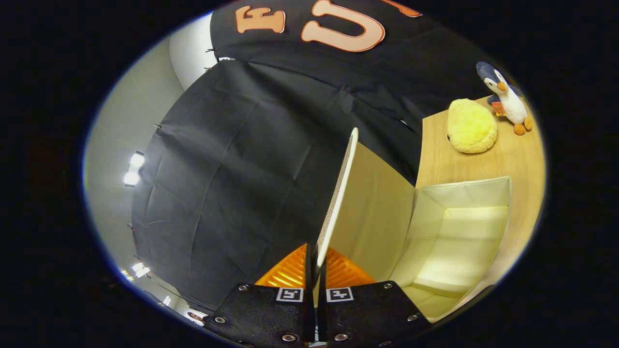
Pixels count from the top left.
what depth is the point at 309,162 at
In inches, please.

30.5

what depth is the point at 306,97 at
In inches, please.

29.2

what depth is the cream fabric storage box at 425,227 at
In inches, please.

10.6

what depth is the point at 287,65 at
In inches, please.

25.2

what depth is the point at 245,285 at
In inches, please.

2.4

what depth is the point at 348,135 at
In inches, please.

31.9

